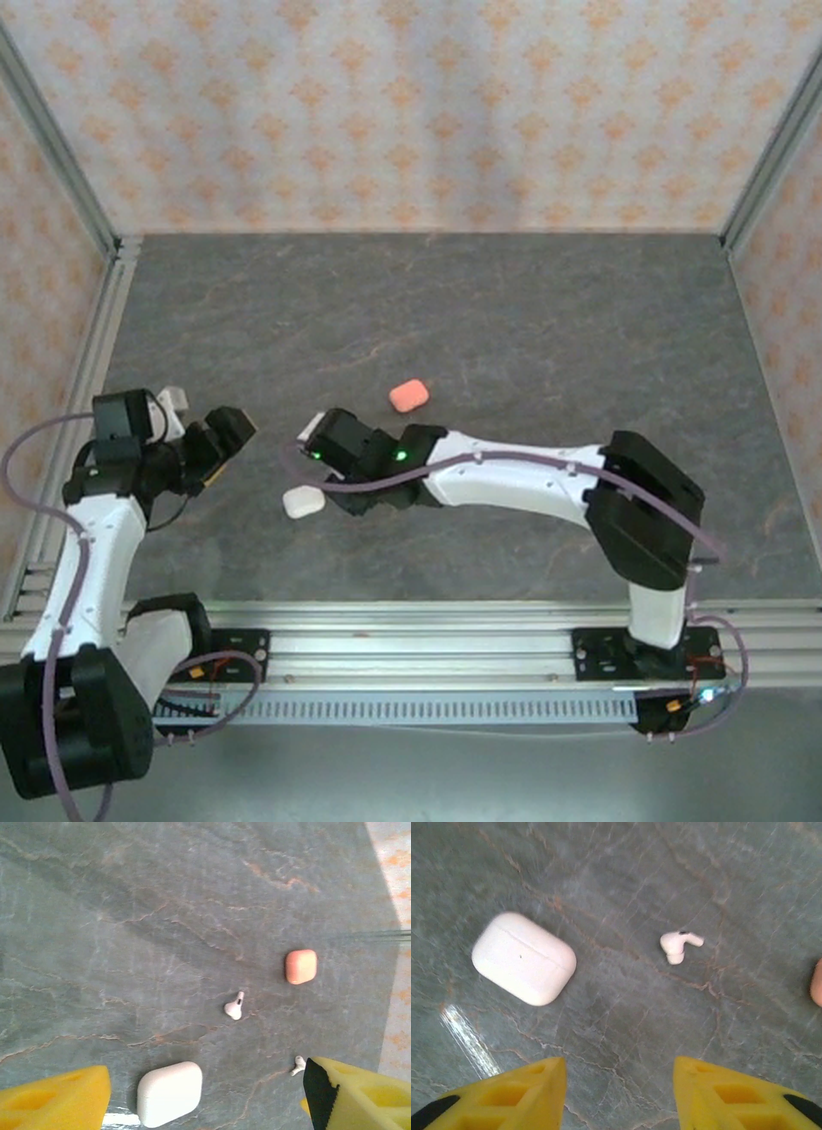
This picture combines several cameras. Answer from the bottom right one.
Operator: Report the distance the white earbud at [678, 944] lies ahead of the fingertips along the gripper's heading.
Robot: 3.7 in
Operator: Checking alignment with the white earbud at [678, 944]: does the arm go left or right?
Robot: right
